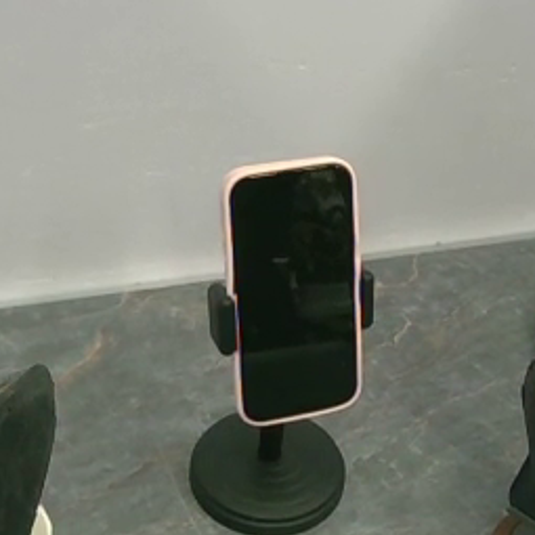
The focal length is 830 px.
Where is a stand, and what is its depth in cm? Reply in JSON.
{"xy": [265, 479], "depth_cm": 57.4}
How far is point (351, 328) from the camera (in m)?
0.474
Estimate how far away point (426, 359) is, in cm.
72.7
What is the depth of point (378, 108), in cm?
79.8
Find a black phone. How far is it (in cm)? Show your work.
Position in the image: (292, 236)
Opposite edges: (232, 293), (357, 289)
Size in pixels = √((357 - 232)² + (293 - 289)²) = 125 px
Real size ≈ 7.2 cm
Distance from the camera = focal length × real size / size in pixels = 830 × 7.2 / 125 = 47.8 cm
